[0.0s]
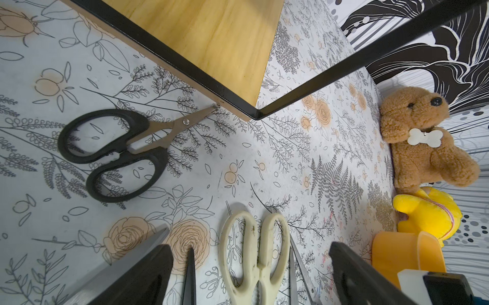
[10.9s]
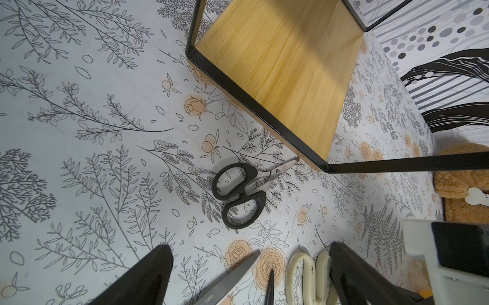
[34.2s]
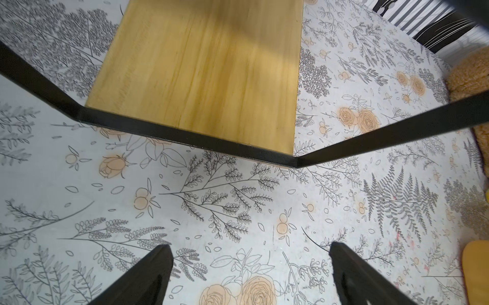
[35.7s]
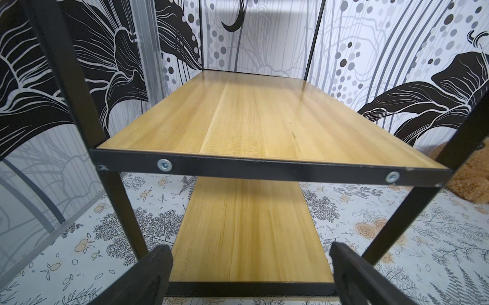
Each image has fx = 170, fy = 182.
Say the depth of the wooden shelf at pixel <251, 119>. About 0.144 meters.
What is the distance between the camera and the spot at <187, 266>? About 0.196 meters.
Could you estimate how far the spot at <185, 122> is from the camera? About 0.126 meters.
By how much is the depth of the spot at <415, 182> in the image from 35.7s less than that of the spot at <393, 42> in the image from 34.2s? 0.227 meters.
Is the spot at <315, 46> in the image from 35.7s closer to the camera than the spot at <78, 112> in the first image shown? No.
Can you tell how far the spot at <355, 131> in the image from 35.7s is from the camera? About 0.142 meters.
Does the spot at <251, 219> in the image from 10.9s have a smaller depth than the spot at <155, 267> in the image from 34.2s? No.
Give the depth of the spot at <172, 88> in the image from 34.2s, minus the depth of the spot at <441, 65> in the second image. -0.199 meters.
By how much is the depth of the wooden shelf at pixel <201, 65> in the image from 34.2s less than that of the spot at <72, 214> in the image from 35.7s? 0.132 meters.
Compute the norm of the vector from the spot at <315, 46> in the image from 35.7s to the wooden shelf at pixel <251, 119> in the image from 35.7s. About 0.369 meters.
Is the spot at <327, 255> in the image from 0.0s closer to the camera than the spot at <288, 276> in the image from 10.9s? No.
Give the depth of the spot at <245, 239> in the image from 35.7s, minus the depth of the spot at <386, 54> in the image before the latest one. -0.083 meters.
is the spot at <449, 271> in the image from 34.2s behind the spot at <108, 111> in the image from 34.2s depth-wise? Yes.
